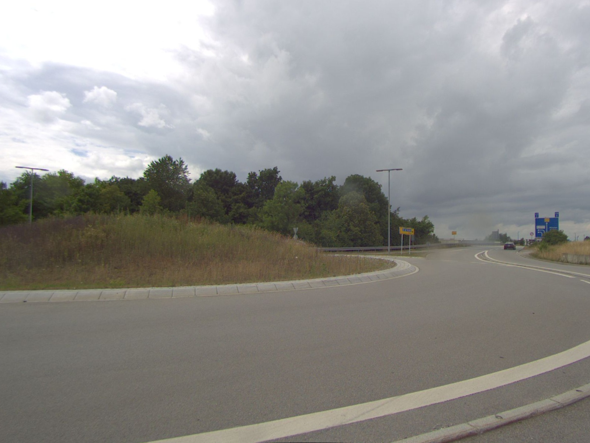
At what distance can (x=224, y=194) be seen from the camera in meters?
63.1

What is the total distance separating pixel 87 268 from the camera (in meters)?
13.0

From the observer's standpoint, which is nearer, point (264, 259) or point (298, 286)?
point (298, 286)

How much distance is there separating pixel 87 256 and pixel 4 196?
5215 centimetres

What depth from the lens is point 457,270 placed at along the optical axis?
14.9 metres

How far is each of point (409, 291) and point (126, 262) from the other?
10.6m

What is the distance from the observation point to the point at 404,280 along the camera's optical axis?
1116 centimetres

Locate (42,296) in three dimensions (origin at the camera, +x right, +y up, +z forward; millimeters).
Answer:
(-5577, -1593, 8261)

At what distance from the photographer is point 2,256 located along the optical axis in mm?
13794

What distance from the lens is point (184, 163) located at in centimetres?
6661

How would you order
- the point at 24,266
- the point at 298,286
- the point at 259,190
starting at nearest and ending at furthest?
the point at 298,286, the point at 24,266, the point at 259,190

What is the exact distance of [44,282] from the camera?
33.4 ft

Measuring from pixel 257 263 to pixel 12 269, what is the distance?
8.37m

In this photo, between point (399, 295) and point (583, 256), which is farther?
point (583, 256)

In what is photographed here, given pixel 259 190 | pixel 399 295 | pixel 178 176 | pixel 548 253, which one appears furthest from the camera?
pixel 259 190

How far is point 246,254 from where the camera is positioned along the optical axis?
16.2 meters

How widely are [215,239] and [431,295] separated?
36.6 feet

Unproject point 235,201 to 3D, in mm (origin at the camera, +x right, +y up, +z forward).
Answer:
(-9980, 3299, 62241)

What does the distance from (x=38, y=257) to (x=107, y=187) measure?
46524 millimetres

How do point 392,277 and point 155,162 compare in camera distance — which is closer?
point 392,277

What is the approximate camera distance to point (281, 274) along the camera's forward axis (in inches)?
485

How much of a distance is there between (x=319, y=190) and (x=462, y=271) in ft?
158

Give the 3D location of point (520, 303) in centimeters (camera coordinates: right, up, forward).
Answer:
(492, -172, 771)
